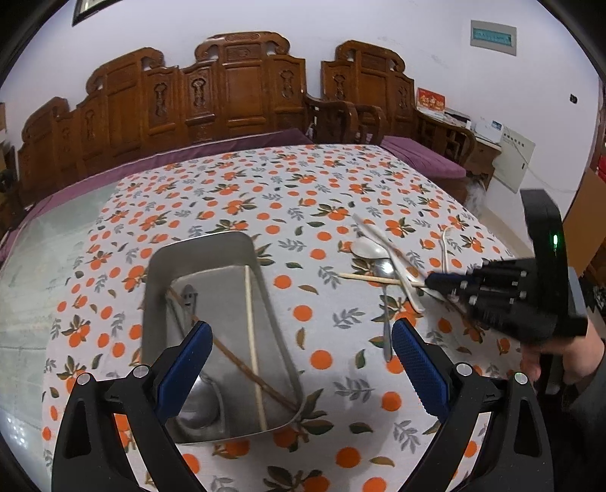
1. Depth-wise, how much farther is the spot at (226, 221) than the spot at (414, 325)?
12.0 cm
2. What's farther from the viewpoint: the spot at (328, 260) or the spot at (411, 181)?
The spot at (411, 181)
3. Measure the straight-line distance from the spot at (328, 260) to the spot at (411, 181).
38.3 cm
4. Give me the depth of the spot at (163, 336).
20.0 cm
